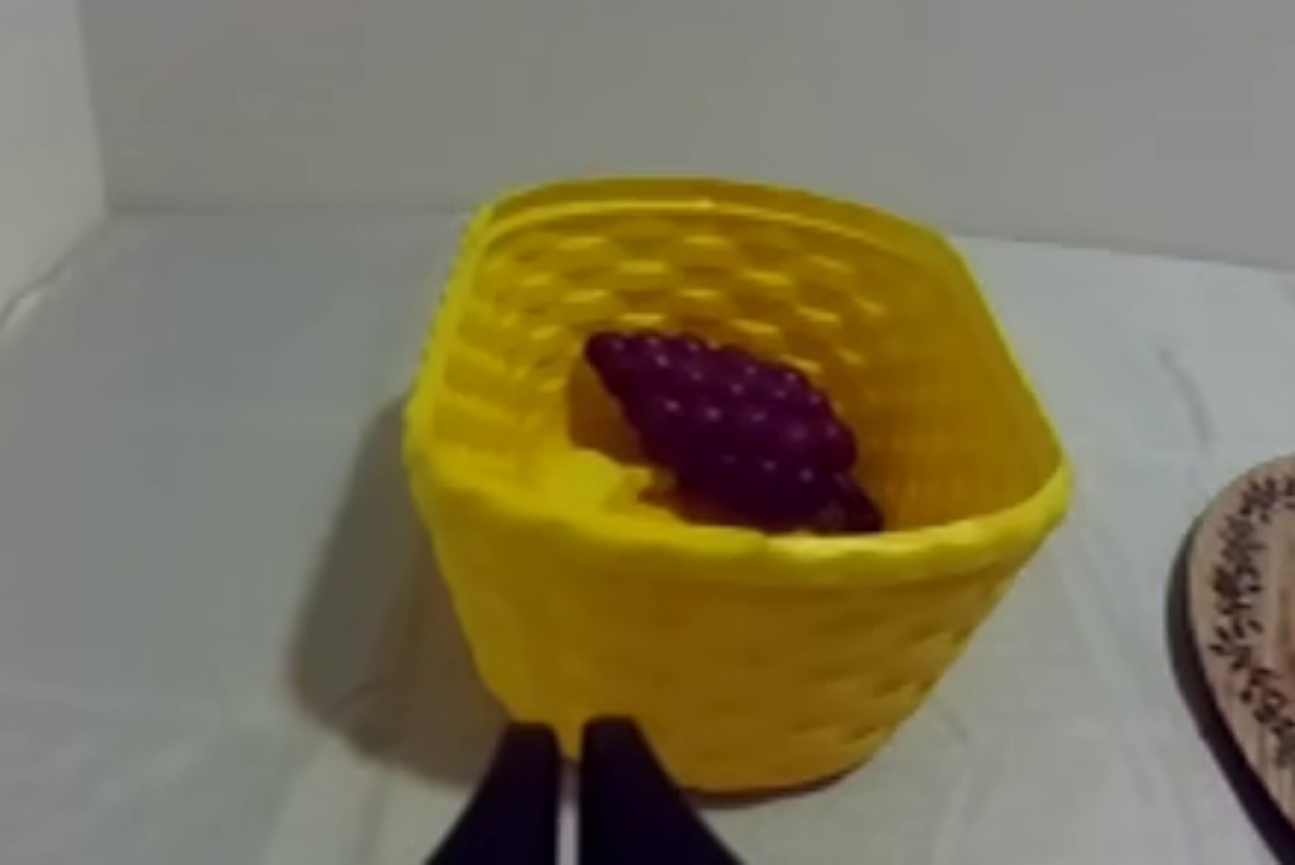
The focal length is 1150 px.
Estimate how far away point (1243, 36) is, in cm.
56.9
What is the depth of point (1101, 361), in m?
0.54
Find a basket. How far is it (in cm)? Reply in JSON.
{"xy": [765, 642], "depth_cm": 27.3}
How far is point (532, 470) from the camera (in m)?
0.45
